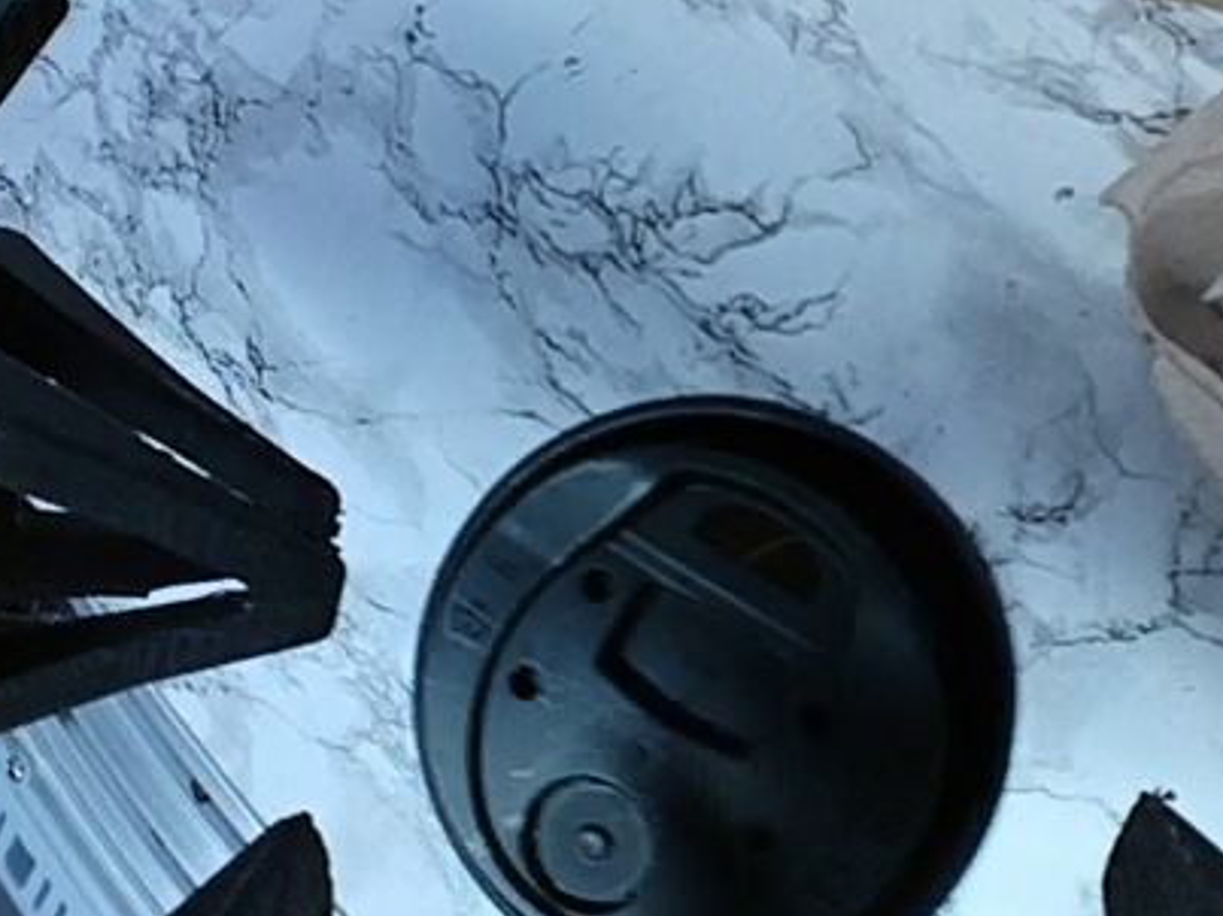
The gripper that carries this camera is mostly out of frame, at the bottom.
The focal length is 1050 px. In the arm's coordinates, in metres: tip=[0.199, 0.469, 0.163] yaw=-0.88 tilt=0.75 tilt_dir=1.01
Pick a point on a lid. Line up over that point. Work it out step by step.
Lid: at (717, 680)
Where the gripper would land: (787, 823)
Error right in the image ≈ -0.009 m
Error up in the image ≈ 0.019 m
Image right, in the arm's axes = (cos(yaw), sin(yaw)) = (cos(-0.88), sin(-0.88)) = (0.637, -0.771)
Image up, in the arm's axes = (-sin(yaw), cos(yaw)) = (0.771, 0.637)
Move = error right * image right + error up * image up = -0.009 * (0.637, -0.771) + 0.019 * (0.771, 0.637) = (0.009, 0.019) m
Target = tip + move = (0.199, 0.469) + (0.009, 0.019) = (0.208, 0.488) m
Distance to move = sqrt(0.009^2 + 0.019^2) = 0.021 m
Lined up before moving (within 0.02 m)? 0.021 >= 0.02, so no
